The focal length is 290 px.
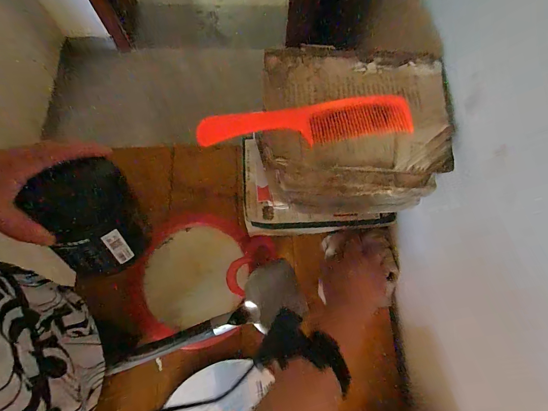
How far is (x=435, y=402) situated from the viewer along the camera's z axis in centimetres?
37.7

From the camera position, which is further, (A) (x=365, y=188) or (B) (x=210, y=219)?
(B) (x=210, y=219)

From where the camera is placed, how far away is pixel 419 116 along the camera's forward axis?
1.037 feet

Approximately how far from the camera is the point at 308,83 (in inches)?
12.73

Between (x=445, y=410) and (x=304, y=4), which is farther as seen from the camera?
(x=304, y=4)

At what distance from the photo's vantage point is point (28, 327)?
254 millimetres

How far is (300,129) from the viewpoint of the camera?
30.5 centimetres

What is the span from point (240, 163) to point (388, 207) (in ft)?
0.760

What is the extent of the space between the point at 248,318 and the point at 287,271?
0.329 ft

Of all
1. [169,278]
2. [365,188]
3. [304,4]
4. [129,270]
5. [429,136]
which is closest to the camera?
[429,136]

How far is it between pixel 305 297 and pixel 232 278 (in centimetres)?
11.8

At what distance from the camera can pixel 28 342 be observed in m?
0.245

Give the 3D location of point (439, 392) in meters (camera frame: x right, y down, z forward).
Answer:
(0.217, 0.246, 0.383)

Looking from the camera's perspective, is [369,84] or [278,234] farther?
[278,234]

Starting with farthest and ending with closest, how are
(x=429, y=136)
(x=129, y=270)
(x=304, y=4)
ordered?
(x=304, y=4), (x=129, y=270), (x=429, y=136)

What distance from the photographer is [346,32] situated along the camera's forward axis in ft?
1.838

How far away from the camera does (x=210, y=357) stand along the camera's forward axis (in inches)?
16.98

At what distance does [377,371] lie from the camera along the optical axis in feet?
1.417

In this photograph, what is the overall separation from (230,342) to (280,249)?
0.516 feet

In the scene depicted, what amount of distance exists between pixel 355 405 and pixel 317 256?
21.9 cm

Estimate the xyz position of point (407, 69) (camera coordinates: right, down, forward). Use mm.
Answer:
(151, -154, 330)

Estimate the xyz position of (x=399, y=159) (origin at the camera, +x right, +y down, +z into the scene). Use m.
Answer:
(0.129, -0.048, 0.302)

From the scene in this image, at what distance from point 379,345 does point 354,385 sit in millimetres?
69
